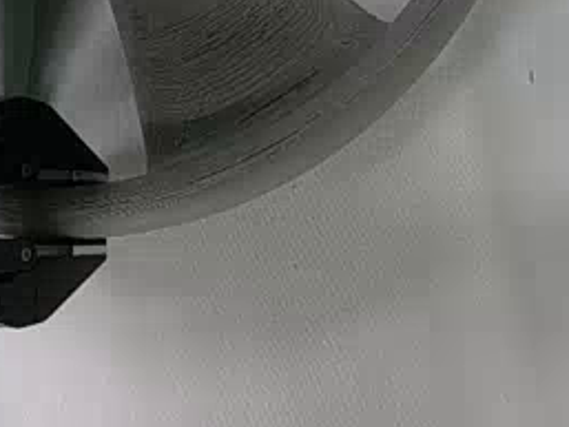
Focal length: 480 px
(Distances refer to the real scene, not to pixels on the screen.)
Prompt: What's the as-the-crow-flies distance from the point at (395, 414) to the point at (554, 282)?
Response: Close to 7.4 cm.

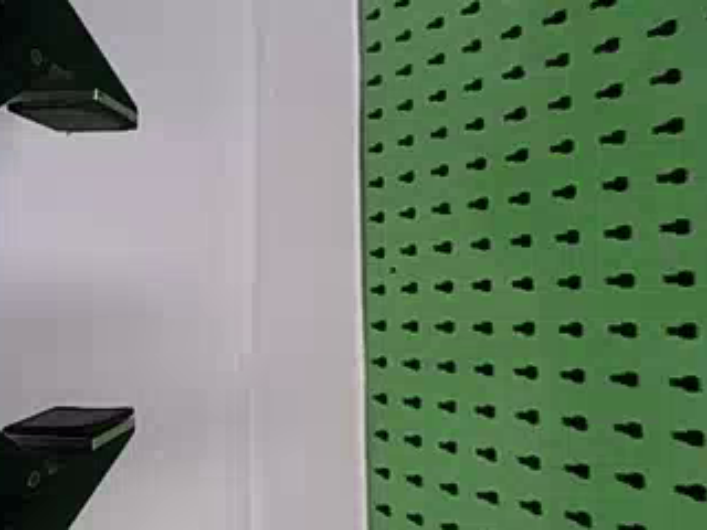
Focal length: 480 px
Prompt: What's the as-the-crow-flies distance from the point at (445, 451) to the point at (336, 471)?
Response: Close to 14.0 cm.

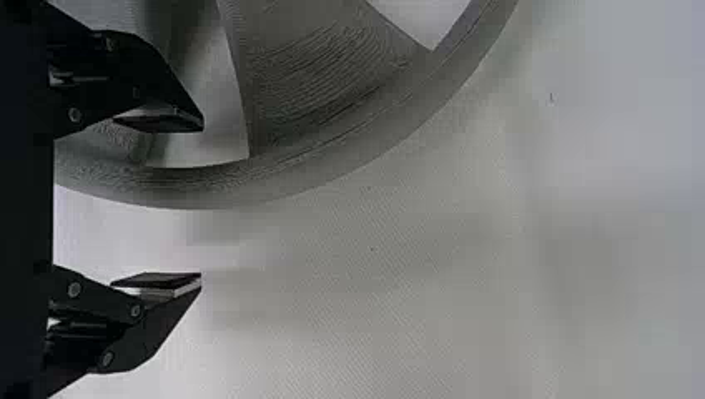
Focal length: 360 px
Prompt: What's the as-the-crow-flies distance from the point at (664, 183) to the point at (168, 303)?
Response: Close to 21.2 cm.

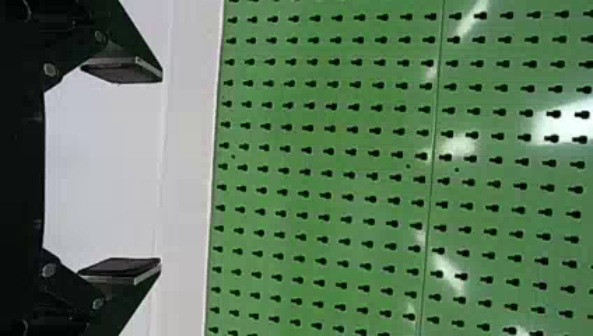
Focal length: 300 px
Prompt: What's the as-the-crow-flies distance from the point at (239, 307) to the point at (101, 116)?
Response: Close to 51.5 cm.

